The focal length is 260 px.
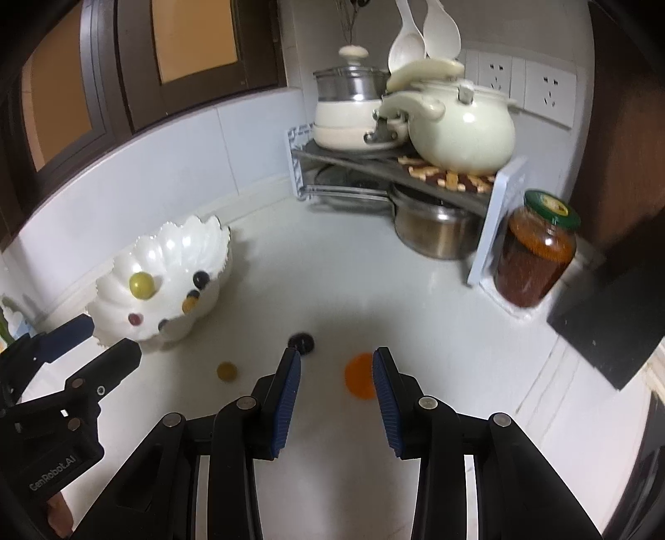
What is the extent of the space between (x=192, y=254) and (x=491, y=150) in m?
0.49

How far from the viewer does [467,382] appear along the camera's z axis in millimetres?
234

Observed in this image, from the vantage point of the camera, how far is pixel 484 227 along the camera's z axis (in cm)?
24.6

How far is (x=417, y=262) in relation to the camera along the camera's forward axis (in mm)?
373

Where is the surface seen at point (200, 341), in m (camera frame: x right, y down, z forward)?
(-0.180, 0.074, 0.300)

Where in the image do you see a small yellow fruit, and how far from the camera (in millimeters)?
(227, 371), 251 millimeters

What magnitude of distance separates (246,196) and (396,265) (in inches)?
13.76

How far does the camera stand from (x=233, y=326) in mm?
315

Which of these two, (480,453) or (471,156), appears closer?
(480,453)

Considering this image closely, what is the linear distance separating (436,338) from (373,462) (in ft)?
0.51

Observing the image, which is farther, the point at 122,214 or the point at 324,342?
the point at 122,214

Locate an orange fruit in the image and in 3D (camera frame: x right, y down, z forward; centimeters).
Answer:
[360,376], at (2.2, 8.4, 22.5)

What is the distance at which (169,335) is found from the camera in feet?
0.82

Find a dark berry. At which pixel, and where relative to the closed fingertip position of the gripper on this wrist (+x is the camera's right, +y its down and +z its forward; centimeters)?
(302,342), offset (-3.7, 2.4, 13.9)

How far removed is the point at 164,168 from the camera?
0.37 meters

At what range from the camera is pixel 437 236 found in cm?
34.0

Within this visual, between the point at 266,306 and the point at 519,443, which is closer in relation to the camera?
the point at 519,443

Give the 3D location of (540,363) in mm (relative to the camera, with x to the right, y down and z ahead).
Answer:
(250, 96, 230)

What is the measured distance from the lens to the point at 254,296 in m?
0.35

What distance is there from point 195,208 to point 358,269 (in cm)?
36.1

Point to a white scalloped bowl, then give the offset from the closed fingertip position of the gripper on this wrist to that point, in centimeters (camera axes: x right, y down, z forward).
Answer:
[175, 249], offset (-30.3, -10.4, 27.9)
